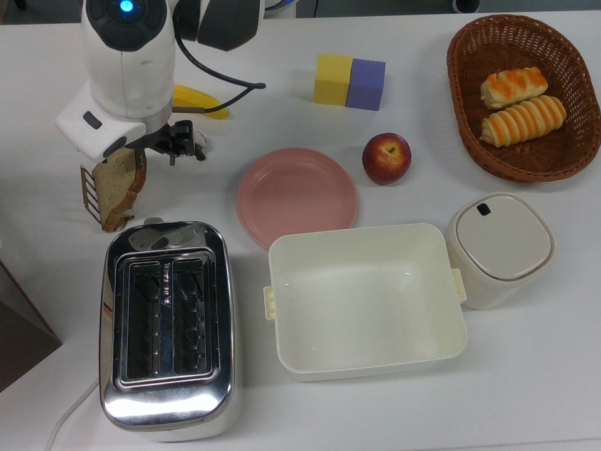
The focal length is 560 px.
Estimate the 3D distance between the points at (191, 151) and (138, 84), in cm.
24.4
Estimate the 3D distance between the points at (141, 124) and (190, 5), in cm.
13.7
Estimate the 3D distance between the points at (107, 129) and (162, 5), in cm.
16.4
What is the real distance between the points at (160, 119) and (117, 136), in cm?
5.3
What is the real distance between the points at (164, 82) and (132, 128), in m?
0.078
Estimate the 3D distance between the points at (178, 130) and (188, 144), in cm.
2.6
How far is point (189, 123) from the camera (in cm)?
73.7
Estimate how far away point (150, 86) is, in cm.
54.3
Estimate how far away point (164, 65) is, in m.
0.528
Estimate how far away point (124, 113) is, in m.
0.588
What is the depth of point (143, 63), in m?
0.506
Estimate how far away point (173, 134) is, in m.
0.734
